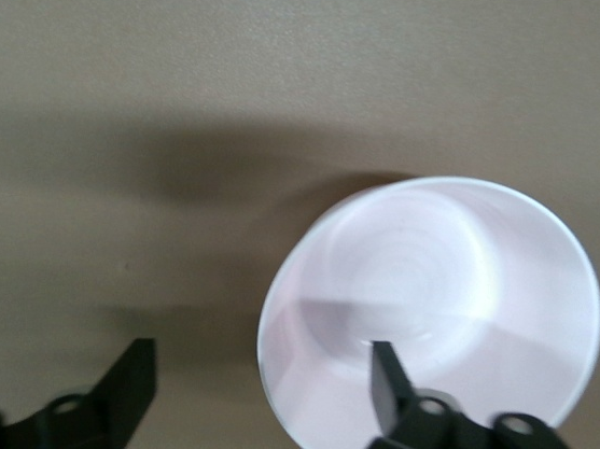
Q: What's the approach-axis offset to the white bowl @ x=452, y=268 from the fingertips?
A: 0.024m
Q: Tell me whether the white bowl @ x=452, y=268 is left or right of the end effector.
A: Right
